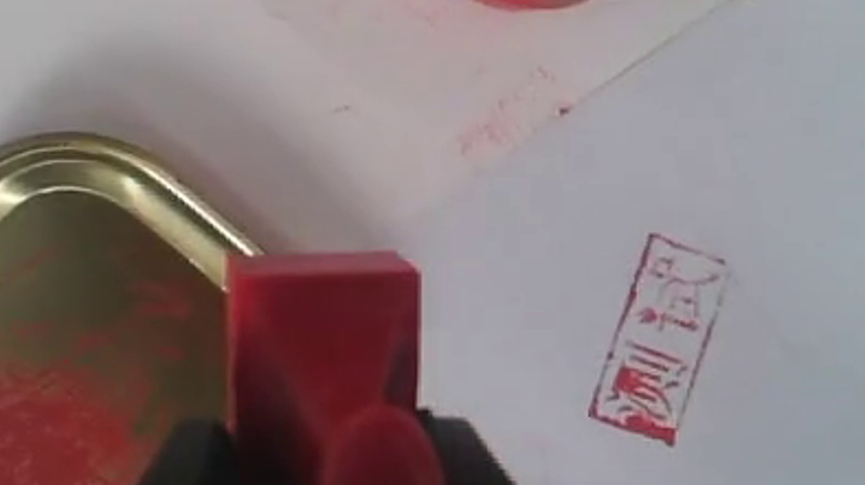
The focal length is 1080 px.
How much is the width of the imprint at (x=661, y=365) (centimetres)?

1.9 centimetres

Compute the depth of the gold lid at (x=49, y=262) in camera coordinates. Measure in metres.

0.202 metres

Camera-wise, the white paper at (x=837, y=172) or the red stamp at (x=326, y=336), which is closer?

The red stamp

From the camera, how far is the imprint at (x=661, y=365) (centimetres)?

22.5 centimetres

